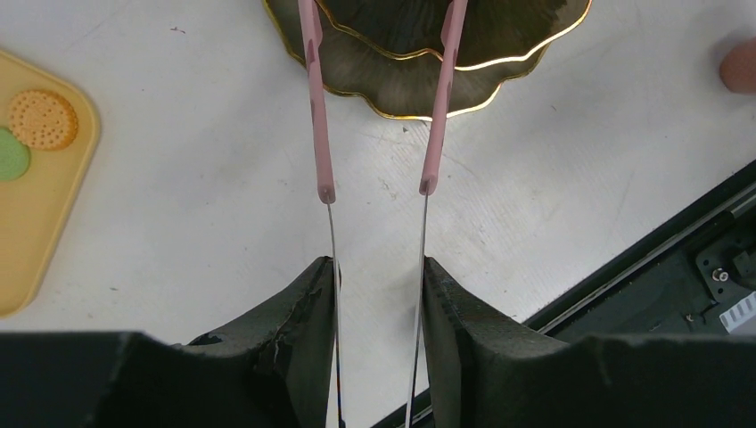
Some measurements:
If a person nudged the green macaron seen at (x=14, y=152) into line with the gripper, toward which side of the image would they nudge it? Right
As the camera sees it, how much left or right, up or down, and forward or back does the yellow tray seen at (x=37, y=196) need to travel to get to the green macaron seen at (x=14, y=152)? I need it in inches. 0.2 inches to the left, 1.4 inches up, 0.6 inches back
